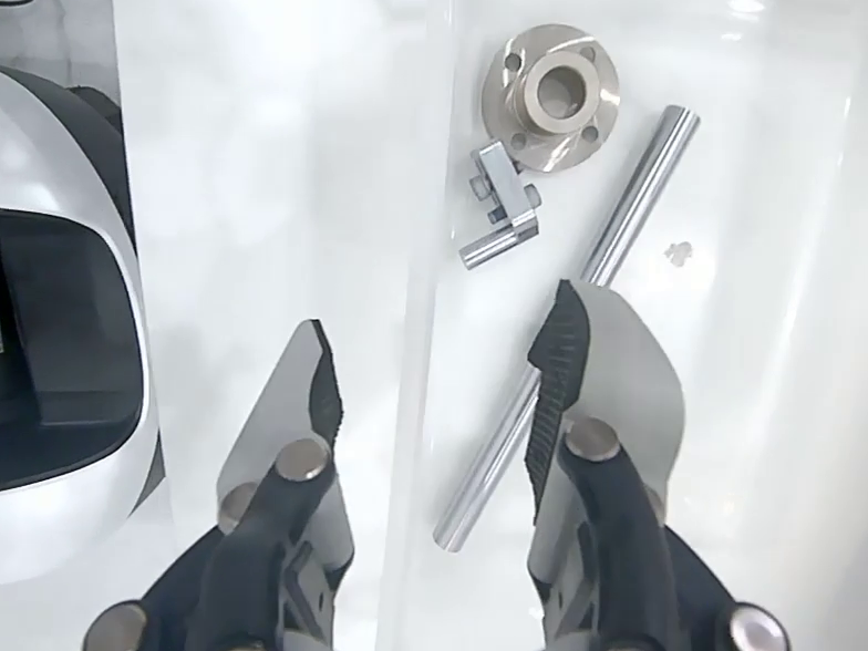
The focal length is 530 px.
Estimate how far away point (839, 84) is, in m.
0.229
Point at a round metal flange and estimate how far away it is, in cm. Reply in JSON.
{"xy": [549, 99], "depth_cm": 21.0}
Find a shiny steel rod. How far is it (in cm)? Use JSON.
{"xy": [678, 127], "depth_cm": 22.4}
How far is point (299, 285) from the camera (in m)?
0.236
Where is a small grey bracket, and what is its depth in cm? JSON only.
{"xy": [495, 184], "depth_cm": 21.5}
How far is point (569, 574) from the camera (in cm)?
7.9
